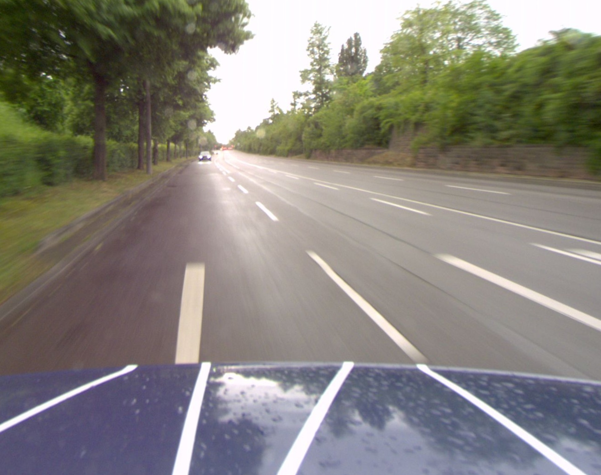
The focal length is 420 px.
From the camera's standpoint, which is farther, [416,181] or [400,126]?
[400,126]

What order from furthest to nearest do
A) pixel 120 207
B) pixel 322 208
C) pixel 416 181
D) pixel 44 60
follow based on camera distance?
pixel 416 181
pixel 44 60
pixel 322 208
pixel 120 207

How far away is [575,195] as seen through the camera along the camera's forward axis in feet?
47.9

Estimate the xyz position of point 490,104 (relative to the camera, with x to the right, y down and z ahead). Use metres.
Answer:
(8.52, -6.29, 21.20)

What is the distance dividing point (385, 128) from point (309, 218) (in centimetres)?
2399

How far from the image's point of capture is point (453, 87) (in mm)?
23287

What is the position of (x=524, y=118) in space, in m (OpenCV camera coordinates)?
(8.95, -5.05, 19.23)

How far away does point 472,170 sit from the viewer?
21707mm

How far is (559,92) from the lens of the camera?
58.3 feet

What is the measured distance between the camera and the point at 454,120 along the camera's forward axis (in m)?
23.1

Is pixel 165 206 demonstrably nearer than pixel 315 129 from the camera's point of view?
Yes

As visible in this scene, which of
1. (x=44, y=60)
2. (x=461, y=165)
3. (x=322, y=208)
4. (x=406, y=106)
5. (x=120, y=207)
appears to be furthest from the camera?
(x=406, y=106)

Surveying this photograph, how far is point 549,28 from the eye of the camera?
62.8ft

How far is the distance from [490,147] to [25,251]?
2013 centimetres

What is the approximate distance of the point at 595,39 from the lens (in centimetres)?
1541

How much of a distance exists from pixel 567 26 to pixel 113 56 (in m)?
18.1

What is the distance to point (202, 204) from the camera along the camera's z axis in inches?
505

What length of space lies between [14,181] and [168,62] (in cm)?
1108

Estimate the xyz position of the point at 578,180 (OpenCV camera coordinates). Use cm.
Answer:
(909, -215, 1668)

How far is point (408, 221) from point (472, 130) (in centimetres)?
1415

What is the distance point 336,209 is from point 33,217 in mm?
7593

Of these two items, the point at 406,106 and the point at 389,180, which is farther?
the point at 406,106

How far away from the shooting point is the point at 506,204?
42.0 ft
